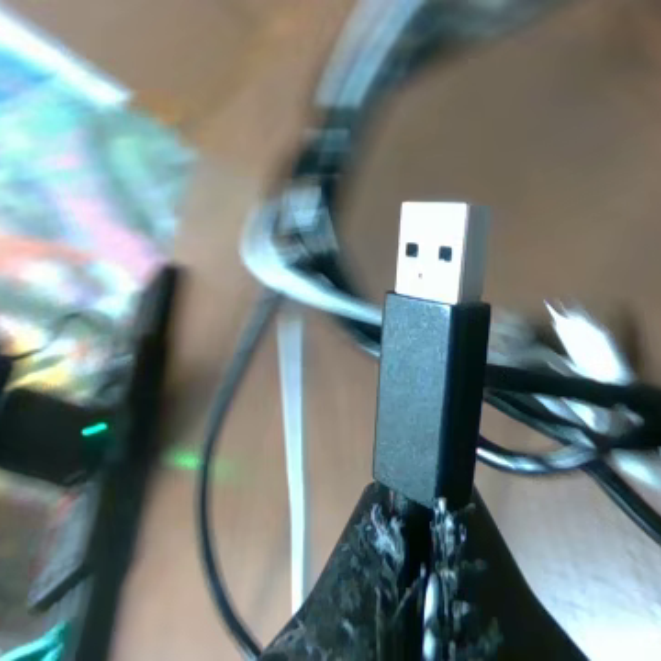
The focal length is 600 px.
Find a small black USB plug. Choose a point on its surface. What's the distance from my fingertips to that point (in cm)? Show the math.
Where the fingertips would meet: pixel (402, 546), depth ~ 9.5 cm
Small black USB plug: pixel (436, 324), depth ~ 8.2 cm
Ahead = object depth - fingertip depth = 8.2 - 9.5 = -1.3 cm
Right of the fingertips ~ 0.5 cm
Down from the fingertips ~ -3.5 cm
Distance = sqrt(ahead**2 + right**2 + down**2) = sqrt((-1.3)**2 + 0.5**2 + (-3.5)**2) = 3.8 cm
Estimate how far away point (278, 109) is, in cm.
57.9
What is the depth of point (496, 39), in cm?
31.3
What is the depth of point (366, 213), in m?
0.334
